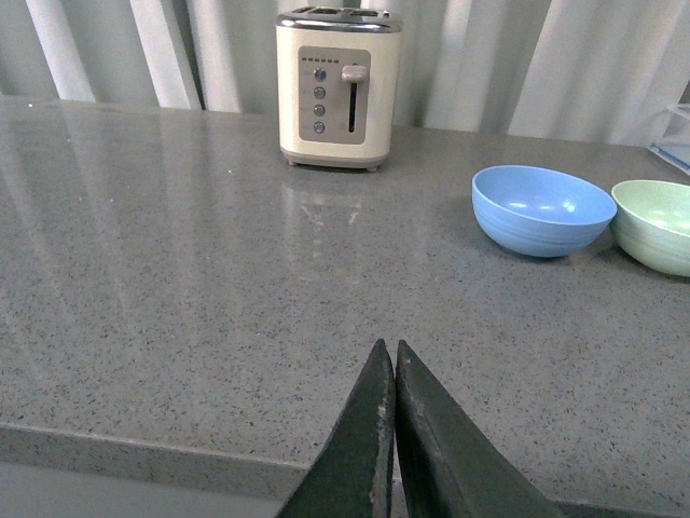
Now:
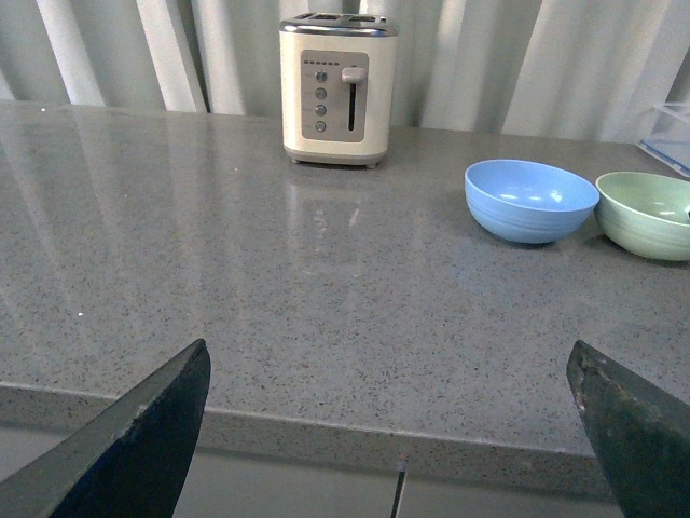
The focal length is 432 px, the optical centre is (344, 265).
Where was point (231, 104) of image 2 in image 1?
[226, 101]
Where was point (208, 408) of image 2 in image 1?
[189, 449]
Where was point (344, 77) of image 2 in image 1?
[344, 75]
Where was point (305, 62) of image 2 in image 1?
[303, 59]
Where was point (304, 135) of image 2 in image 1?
[302, 136]
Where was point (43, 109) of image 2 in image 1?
[30, 105]
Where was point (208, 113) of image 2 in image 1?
[203, 111]
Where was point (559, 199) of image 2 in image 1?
[571, 209]
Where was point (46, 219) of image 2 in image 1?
[25, 226]
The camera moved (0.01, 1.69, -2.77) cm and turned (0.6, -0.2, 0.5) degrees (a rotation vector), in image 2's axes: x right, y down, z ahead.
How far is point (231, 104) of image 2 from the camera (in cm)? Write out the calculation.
Match in image 1: (226, 101)
Lens distortion: small
Corrected for the turn = (226, 101) rotated by (-0.6, 0.2, -0.5) degrees = (227, 107)
Parallax in x = 227 - 231 = -4 px, too small to triangulate
Depth by eye: about 84.8 cm
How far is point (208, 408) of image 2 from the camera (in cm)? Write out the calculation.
Match in image 1: (189, 449)
Lens distortion: small
Corrected for the turn = (189, 449) rotated by (-0.6, 0.2, -0.5) degrees = (192, 455)
Parallax in y = 455 - 408 = 47 px
Pixels from centre = 455 - 265 = 190 px
Depth = (focal length * move down - pixels from centre * move ahead) / parallax = (432 * 1.69 - 190 * (-2.77)) / 47 = (730.08 - (-526.3)) / 47 = 1256.38 / 47 = 26.7 cm
